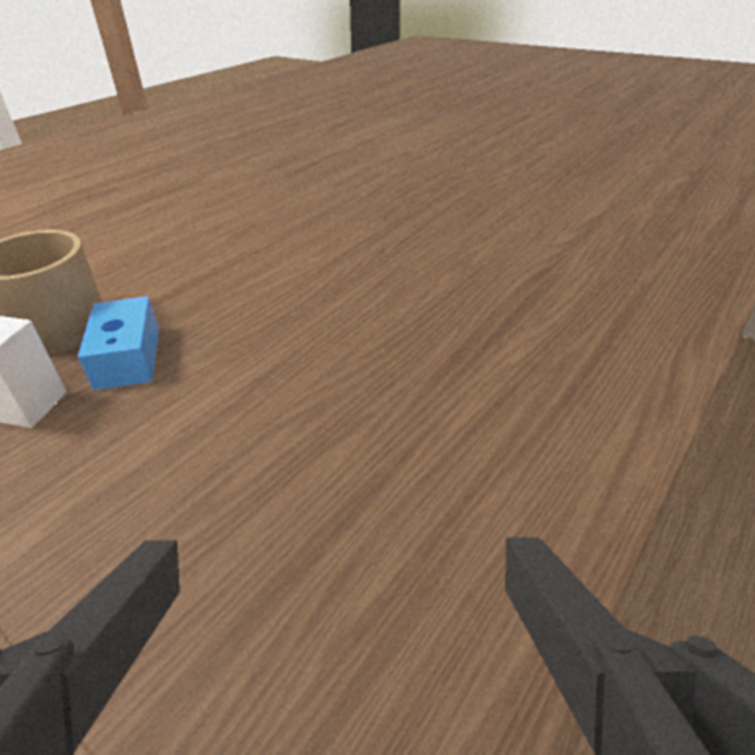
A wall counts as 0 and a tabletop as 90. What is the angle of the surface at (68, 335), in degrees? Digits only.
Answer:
2
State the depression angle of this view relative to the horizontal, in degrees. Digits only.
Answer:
40
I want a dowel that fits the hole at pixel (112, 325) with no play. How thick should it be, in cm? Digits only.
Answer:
1.7
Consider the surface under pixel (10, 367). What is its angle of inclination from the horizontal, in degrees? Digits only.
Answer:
90
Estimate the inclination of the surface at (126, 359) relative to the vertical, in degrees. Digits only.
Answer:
0
